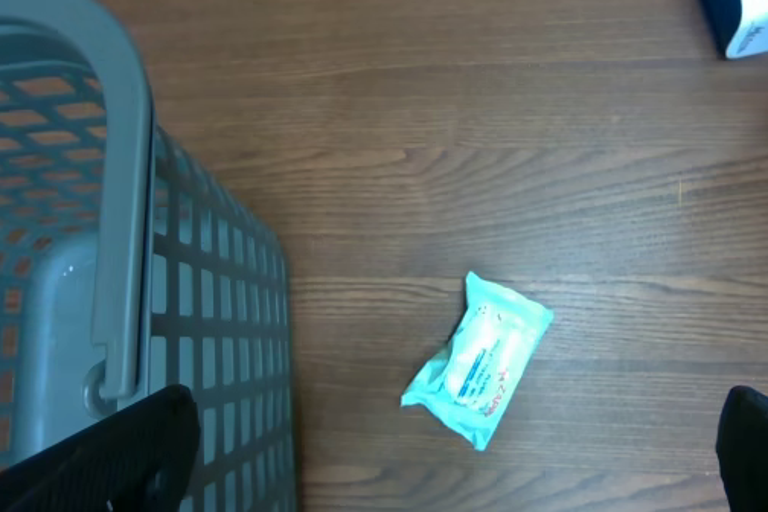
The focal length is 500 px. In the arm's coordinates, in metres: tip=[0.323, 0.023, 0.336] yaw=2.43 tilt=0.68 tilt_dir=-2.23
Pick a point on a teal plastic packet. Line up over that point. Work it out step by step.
Teal plastic packet: at (464, 384)
Where the gripper would land: (465, 366)
Error right in the image ≈ -0.002 m
Error up in the image ≈ -0.015 m
Image right, in the arm's axes = (cos(yaw), sin(yaw)) = (cos(2.43), sin(2.43)) = (-0.757, 0.653)
Image up, in the arm's axes = (-sin(yaw), cos(yaw)) = (-0.653, -0.757)
Move = error right · image right + error up · image up = -0.002 · (-0.757, 0.653) + (-0.015) · (-0.653, -0.757) = (0.011, 0.010) m
Target = tip + move = (0.323, 0.023) + (0.011, 0.010) = (0.334, 0.033) m
Length of the move = √(0.011² + 0.010²) = 0.015 m
Lined up to begin with (within 0.02 m)? 0.015 < 0.02, so yes
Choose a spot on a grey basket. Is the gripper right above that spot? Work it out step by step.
Grey basket: at (124, 304)
Where the gripper would land: (465, 366)
Error right in the image ≈ -0.114 m
Error up in the image ≈ 0.027 m
Image right, in the arm's axes = (cos(yaw), sin(yaw)) = (cos(2.43), sin(2.43)) = (-0.757, 0.653)
Image up, in the arm's axes = (-sin(yaw), cos(yaw)) = (-0.653, -0.757)
Move = error right · image right + error up · image up = -0.114 · (-0.757, 0.653) + 0.027 · (-0.653, -0.757) = (0.069, -0.095) m
Target = tip + move = (0.323, 0.023) + (0.069, -0.095) = (0.392, -0.072) m
Length of the move = √(0.069² + (-0.095)²) = 0.117 m
Lined up (within 0.02 m)? 0.117 ≥ 0.02, so no
